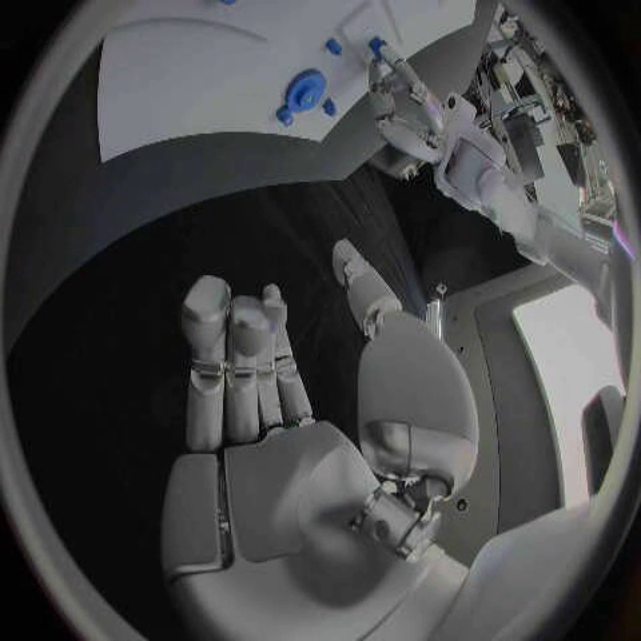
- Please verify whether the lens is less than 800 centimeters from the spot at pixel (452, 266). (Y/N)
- Y.
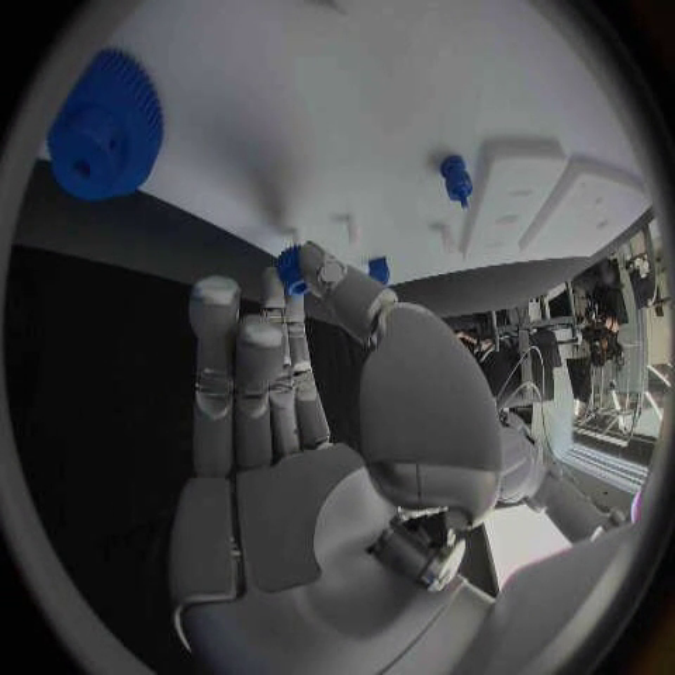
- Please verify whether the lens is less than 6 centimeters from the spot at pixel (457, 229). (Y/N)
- N.
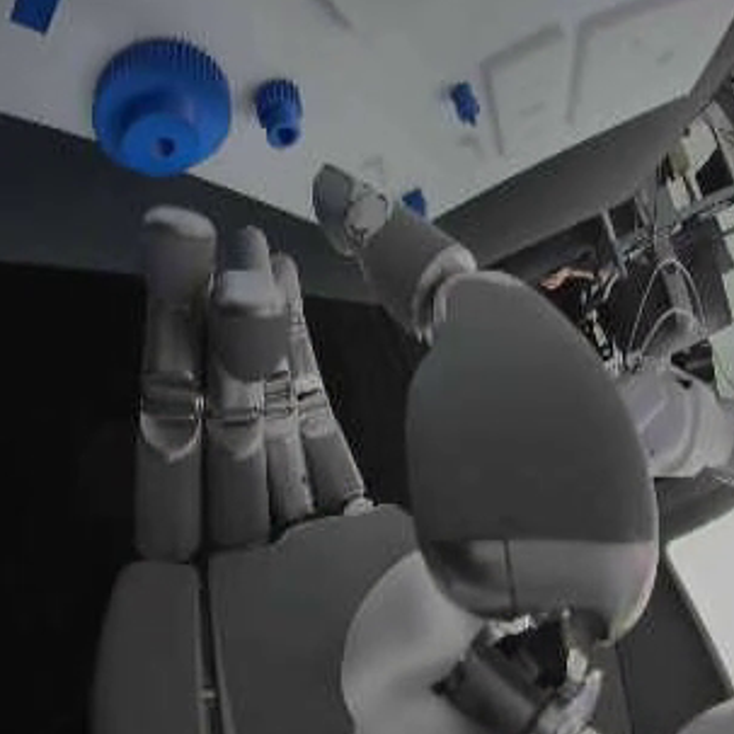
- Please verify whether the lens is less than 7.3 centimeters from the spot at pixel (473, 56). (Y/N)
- N.
